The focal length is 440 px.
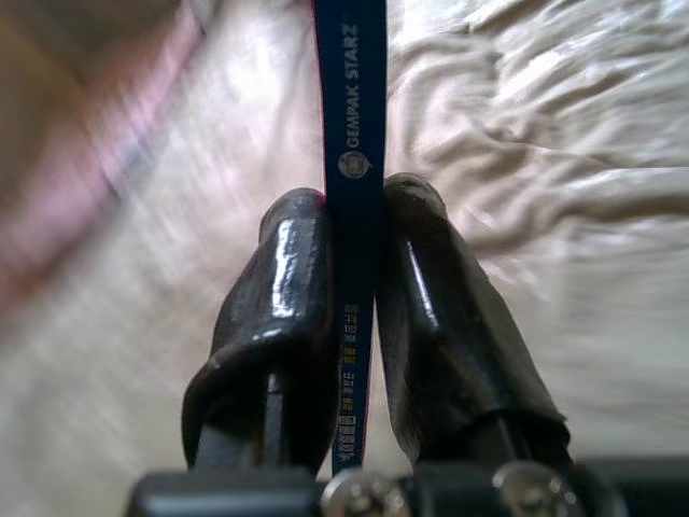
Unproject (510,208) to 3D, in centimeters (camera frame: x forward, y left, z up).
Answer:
(32.6, -13.0, 3.6)

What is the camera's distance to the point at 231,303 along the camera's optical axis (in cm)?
6.7

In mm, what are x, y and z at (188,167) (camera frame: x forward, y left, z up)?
(725, 257, 149)

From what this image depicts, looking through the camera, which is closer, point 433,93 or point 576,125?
point 576,125

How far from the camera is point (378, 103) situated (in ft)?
0.215

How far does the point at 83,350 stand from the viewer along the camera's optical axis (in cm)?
57.0

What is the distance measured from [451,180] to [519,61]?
15.6cm

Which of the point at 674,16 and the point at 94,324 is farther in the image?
the point at 94,324

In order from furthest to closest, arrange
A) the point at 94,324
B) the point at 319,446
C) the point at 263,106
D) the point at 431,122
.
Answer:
the point at 263,106 → the point at 94,324 → the point at 431,122 → the point at 319,446

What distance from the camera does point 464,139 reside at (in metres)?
0.397

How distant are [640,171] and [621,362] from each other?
136mm

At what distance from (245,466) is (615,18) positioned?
1.567ft

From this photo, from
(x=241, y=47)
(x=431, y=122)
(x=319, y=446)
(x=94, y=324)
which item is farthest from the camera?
(x=241, y=47)

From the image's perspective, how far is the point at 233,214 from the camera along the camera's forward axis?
0.559 m

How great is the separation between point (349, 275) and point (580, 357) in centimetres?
21.4

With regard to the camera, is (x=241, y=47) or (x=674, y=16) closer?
(x=674, y=16)

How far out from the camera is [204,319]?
466mm

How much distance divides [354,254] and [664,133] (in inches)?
12.53

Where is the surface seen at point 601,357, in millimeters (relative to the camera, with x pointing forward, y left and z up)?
(237, -146, -57)

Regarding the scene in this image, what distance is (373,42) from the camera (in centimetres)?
6.1

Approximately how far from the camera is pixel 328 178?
0.243 ft

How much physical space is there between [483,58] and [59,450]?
633 mm

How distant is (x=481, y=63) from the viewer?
452 millimetres
